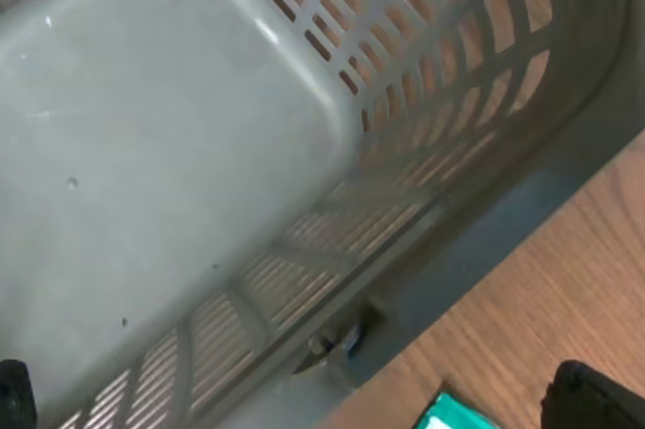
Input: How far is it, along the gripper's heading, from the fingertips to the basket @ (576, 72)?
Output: 128 mm forward.
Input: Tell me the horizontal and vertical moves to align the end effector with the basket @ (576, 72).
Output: Correction is 100 mm right and 17 mm up.
